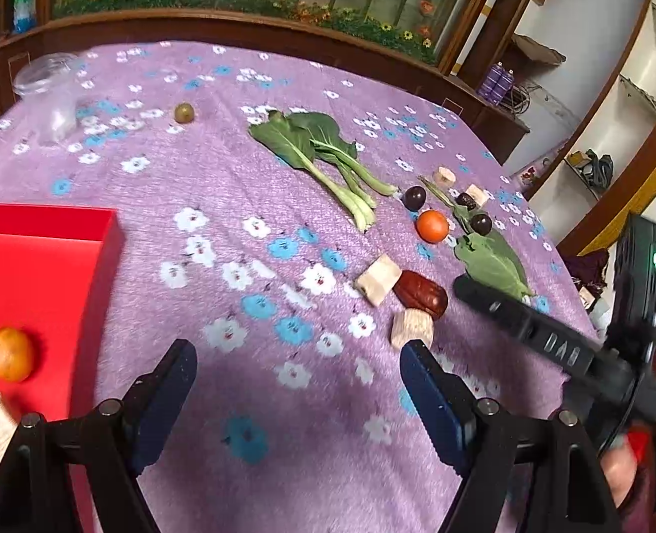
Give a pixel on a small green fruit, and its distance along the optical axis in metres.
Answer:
(183,113), 0.279 metres

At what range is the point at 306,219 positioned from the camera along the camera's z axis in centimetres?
26.0

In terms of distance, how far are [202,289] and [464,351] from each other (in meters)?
0.21

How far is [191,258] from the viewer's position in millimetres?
200

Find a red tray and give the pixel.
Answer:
(24, 222)

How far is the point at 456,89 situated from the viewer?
1.21m

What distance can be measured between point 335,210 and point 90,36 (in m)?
1.29

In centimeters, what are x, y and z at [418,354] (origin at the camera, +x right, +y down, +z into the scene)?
(3.3, 3.2, 10.5)

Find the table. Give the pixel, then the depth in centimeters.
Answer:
[250, 203], 24.8 centimeters

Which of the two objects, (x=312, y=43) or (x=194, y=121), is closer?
(x=194, y=121)

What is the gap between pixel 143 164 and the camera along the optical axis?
23.4 cm

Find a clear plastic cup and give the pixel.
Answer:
(47, 96)

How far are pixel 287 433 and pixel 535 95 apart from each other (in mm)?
1939

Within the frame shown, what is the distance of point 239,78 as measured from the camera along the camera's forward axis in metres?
0.39

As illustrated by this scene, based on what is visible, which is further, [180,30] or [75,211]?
[180,30]

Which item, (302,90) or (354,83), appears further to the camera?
(354,83)

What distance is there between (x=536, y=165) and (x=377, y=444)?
155.3 cm

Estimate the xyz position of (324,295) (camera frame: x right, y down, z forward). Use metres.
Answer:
(-0.002, 0.021, 0.222)

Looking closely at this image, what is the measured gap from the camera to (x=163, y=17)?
72.4cm

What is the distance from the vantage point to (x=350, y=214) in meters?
0.28

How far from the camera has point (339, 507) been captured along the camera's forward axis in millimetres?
138
